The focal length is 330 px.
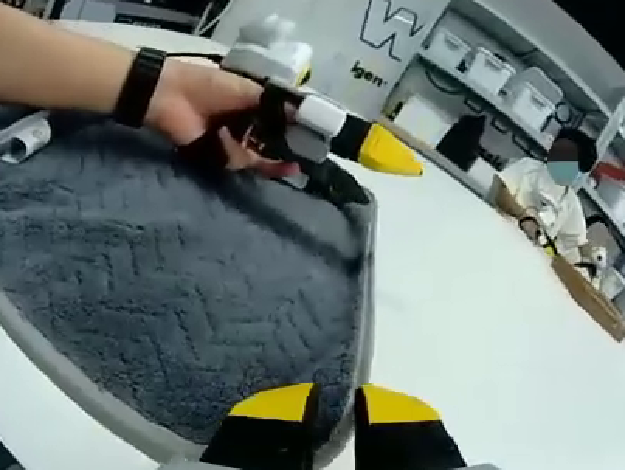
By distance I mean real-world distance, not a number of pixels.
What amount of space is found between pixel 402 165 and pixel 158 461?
8.32 inches

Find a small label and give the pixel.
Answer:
(22, 140)

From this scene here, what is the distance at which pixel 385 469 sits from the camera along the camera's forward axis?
6.0cm

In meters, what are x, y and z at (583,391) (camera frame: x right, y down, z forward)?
(0.352, 0.207, 0.280)

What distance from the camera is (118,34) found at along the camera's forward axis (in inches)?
21.61

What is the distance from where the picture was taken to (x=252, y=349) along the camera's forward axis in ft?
0.48

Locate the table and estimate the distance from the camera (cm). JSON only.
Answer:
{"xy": [495, 331], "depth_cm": 28.9}

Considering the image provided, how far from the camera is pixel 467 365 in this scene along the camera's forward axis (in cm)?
22.0

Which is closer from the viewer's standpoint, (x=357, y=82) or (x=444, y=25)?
(x=444, y=25)

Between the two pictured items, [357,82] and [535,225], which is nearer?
[535,225]

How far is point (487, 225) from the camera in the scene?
2.376ft

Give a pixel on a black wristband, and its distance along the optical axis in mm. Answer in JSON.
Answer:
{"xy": [138, 86], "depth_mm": 181}

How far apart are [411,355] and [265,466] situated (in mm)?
162

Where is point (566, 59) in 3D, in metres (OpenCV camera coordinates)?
(2.238, -1.579, 1.935)

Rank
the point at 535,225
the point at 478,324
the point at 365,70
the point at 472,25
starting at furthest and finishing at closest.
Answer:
the point at 365,70 > the point at 472,25 > the point at 535,225 > the point at 478,324

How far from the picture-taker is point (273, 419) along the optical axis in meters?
0.08

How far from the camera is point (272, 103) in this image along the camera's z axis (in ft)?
0.70

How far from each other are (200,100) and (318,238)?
13.8 centimetres

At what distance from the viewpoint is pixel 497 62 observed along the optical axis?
5.619 feet

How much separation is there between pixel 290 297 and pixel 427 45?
7.903 feet
